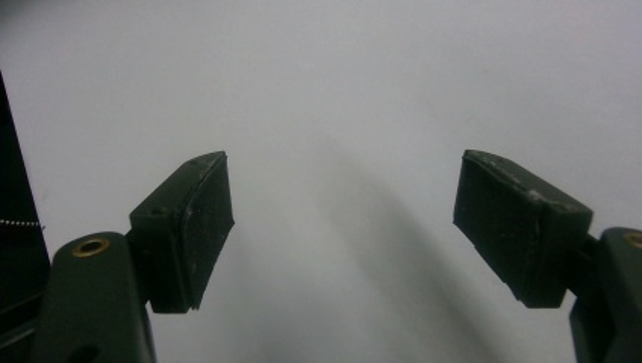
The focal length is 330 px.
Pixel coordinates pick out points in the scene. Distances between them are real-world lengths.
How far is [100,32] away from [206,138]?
0.486 feet

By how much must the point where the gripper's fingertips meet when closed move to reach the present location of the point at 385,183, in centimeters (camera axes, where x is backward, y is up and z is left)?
(-3.4, 0.5, -2.0)

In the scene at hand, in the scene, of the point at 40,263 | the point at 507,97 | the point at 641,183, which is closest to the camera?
the point at 641,183

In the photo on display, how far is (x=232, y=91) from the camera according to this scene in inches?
7.46

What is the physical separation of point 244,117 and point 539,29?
15.6 centimetres

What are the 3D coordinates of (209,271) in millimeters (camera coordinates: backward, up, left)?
(-86, -24, 29)

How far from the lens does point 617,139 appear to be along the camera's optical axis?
13.2 centimetres

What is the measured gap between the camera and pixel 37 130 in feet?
0.702

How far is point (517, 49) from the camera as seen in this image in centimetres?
16.0

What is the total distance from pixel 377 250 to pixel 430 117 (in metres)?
0.068

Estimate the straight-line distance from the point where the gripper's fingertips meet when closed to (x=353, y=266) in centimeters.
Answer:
3.7

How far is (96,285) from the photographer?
0.058 m

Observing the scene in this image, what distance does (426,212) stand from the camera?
0.450 ft

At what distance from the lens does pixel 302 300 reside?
0.134 meters

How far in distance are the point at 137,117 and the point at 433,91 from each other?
0.171 metres

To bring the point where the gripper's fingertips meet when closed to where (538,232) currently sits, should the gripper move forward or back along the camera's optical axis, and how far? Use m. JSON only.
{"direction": "back", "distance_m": 0.043}

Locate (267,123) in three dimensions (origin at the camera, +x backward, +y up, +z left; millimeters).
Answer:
(-175, 31, 28)

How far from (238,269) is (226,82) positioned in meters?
0.110

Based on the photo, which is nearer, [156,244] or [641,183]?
[156,244]

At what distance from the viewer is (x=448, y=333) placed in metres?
0.117

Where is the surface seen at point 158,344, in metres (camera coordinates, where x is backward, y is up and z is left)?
(-0.140, -0.070, 0.069)

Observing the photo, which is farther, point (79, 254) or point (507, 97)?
point (507, 97)

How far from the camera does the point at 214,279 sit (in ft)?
0.479

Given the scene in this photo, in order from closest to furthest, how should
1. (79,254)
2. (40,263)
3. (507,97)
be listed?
(79,254)
(507,97)
(40,263)

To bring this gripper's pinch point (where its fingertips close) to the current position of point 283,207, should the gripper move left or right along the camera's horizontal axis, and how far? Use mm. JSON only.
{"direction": "left", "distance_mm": 26}

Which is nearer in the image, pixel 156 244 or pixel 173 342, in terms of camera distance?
pixel 156 244

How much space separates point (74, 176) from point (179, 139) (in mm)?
68
